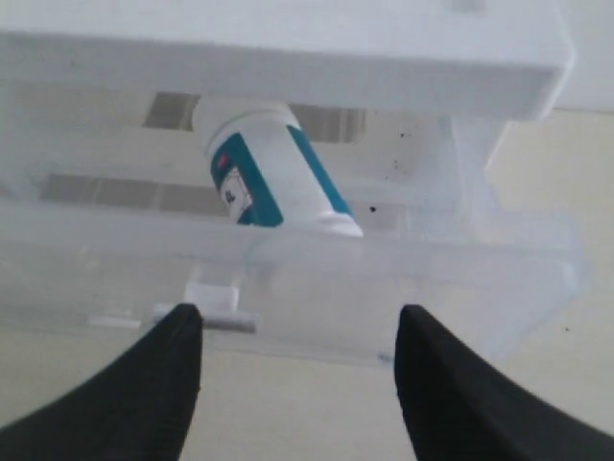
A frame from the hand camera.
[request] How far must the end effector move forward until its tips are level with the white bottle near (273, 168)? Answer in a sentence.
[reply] For the fingertips to be even with the white bottle near (273, 168), the arm must advance 76 mm.
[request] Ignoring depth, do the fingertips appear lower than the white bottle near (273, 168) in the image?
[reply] Yes.
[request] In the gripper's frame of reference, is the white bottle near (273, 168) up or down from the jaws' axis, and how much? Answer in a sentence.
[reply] The TCP, moving up or down in gripper coordinates to center on the white bottle near (273, 168), needs to go 23 mm up.
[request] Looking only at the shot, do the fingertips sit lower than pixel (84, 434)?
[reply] No.
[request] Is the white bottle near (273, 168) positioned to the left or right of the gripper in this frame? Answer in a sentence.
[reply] To bring the tool in line with the white bottle near (273, 168), nudge it left.
